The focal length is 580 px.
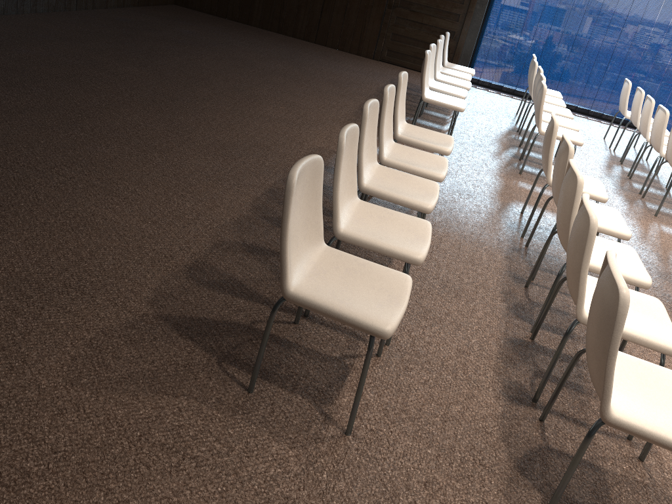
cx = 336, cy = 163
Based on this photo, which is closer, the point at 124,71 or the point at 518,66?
the point at 124,71

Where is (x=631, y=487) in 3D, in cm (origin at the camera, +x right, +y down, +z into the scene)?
(115, 126, 224)

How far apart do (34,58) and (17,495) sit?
4.89m

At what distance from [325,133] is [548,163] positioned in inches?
85.3

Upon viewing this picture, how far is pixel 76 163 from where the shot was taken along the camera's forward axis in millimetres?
3756

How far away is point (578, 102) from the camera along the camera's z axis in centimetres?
946

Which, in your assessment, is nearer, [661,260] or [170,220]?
[170,220]

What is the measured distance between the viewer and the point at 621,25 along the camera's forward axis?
8960 mm

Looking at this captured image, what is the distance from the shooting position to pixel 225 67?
706 centimetres

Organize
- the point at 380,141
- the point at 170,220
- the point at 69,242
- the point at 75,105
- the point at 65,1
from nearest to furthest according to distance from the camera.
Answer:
1. the point at 69,242
2. the point at 170,220
3. the point at 380,141
4. the point at 75,105
5. the point at 65,1

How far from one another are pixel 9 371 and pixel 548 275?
3.09 m

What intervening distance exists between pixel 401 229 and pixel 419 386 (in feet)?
2.41

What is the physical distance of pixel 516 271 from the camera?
3.73 metres

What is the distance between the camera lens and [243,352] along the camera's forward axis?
8.07 feet

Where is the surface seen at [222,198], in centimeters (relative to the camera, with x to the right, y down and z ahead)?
(-74, 23, 376)

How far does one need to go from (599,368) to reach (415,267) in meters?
1.60

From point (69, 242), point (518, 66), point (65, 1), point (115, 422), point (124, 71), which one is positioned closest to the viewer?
point (115, 422)

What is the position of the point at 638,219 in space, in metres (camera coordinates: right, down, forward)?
(2.76, 0.51, 5.24)

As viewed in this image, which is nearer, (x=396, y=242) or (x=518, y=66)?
(x=396, y=242)

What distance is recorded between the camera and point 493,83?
9687 millimetres

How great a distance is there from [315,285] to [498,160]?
4.18 metres

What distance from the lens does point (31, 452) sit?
5.97ft

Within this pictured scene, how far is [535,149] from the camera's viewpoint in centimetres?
674
